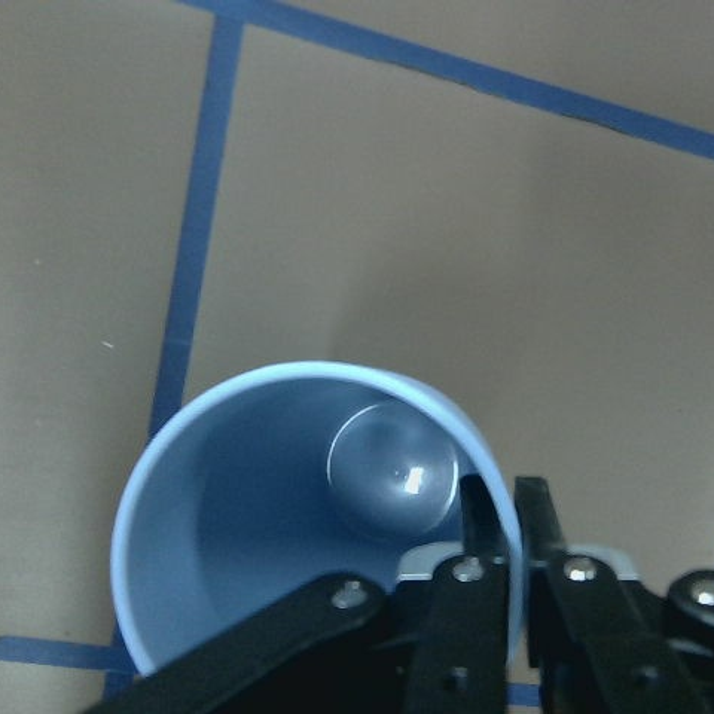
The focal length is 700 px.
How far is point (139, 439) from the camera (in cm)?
24.9
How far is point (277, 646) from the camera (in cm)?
9.6
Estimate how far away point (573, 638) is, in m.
0.096
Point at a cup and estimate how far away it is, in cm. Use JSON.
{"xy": [265, 506], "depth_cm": 20.3}
